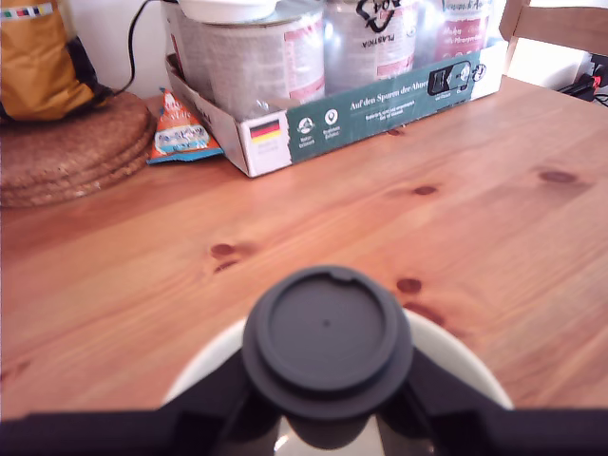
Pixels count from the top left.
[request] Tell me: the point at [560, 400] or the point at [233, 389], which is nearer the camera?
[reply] the point at [233, 389]
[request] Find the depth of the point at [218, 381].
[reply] around 9.1 cm
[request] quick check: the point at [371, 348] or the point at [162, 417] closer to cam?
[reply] the point at [162, 417]
